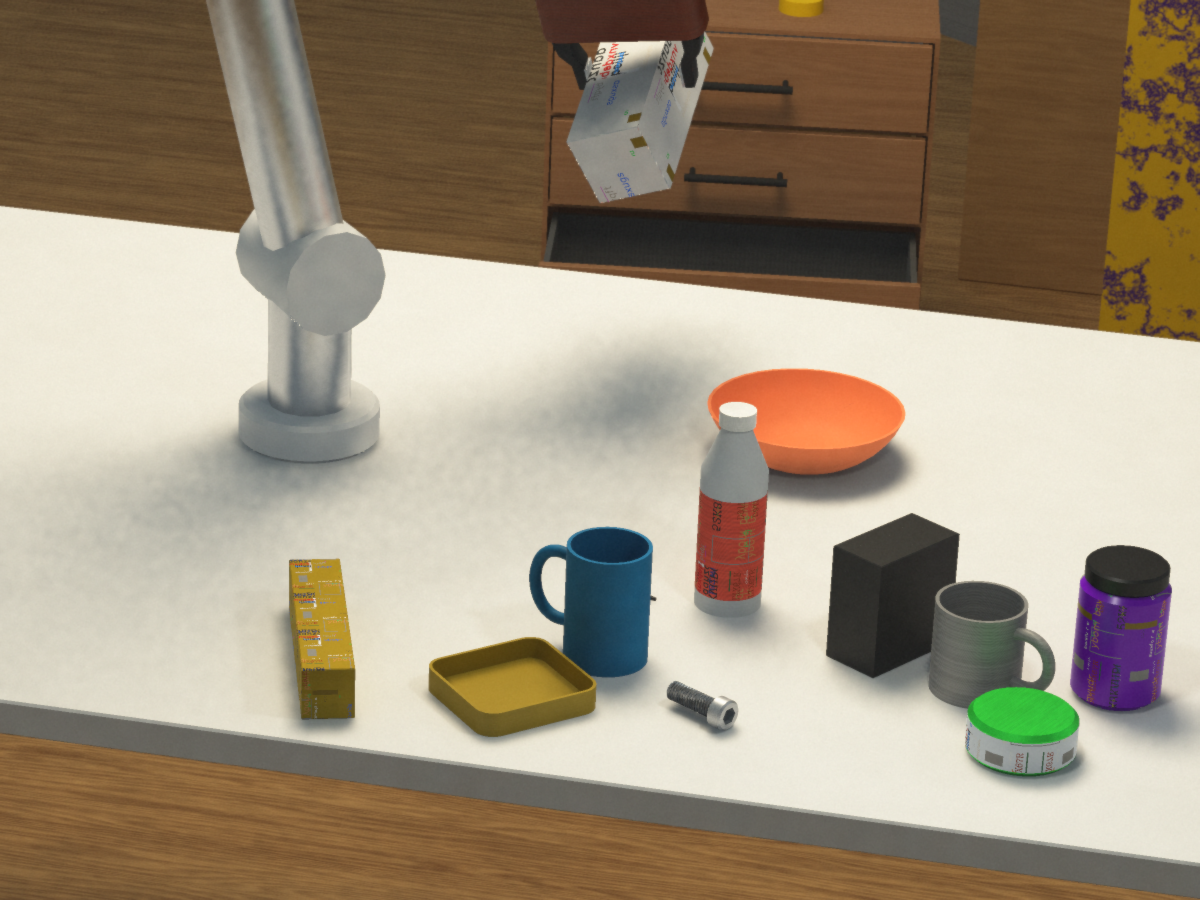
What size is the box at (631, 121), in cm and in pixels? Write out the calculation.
True size ~ 15.1 cm
Edges: (607, 201), (656, 41)
Size in the image = sqrt((656 - 607)**2 + (201 - 41)**2) = 167 px
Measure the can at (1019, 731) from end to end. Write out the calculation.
True size ~ 8.4 cm
Edges: (966, 726), (1077, 737)
Size in the image = sqrt((1077 - 966)**2 + (737 - 726)**2) = 112 px
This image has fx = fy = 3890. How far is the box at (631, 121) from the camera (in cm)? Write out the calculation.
Distance = focal length * true size / size in the image = 3890 * 15.1 / 167 = 351.7 cm
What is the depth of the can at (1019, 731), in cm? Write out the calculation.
Distance = focal length * true size / size in the image = 3890 * 8.4 / 112 = 291.8 cm
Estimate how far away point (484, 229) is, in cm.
615.1
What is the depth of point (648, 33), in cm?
340.3
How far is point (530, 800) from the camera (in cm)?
291.6
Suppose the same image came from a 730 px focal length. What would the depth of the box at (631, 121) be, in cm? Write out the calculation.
Distance = focal length * true size / size in the image = 730 * 15.1 / 167 = 66.0 cm
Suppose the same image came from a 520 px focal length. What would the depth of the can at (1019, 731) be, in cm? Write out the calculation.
Distance = focal length * true size / size in the image = 520 * 8.4 / 112 = 39.0 cm
